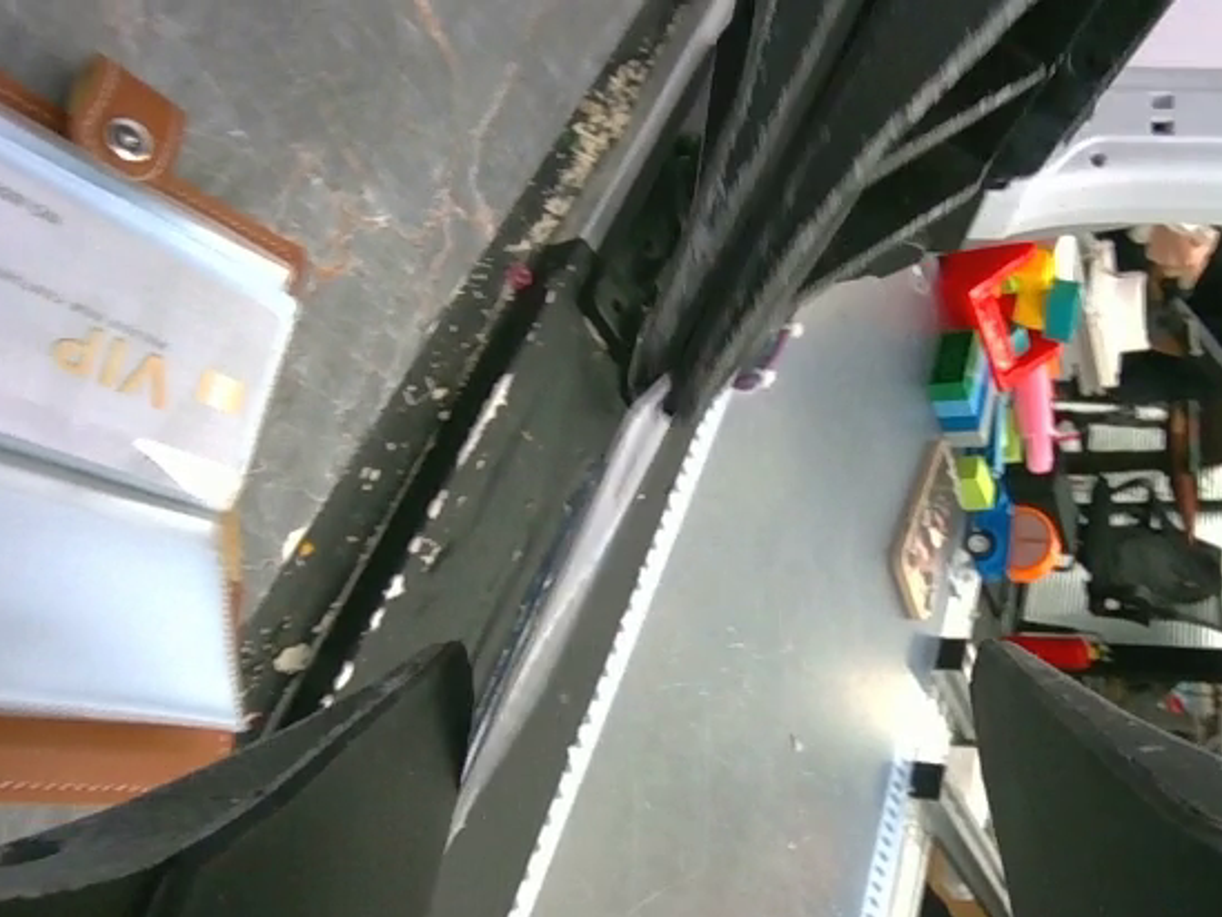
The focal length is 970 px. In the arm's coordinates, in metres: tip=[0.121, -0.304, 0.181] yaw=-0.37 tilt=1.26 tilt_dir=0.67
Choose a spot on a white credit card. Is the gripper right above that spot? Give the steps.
White credit card: pixel (25, 321)
Where the gripper would land: (200, 644)
Gap right in the picture ≈ -0.035 m
Gap up in the picture ≈ 0.070 m
Picture right, in the arm's axes = (cos(yaw), sin(yaw)) = (cos(-0.37), sin(-0.37)) = (0.932, -0.362)
Picture up, in the arm's axes = (-sin(yaw), cos(yaw)) = (0.362, 0.932)
Move = gap right * picture right + gap up * picture up = -0.035 * (0.932, -0.362) + 0.070 * (0.362, 0.932) = (-0.007, 0.078) m
Target = tip + move = (0.121, -0.304) + (-0.007, 0.078) = (0.114, -0.226) m
Length of the move = sqrt((-0.007)^2 + 0.078^2) = 0.078 m
Lined up (within 0.02 m)? 0.078 >= 0.02, so no
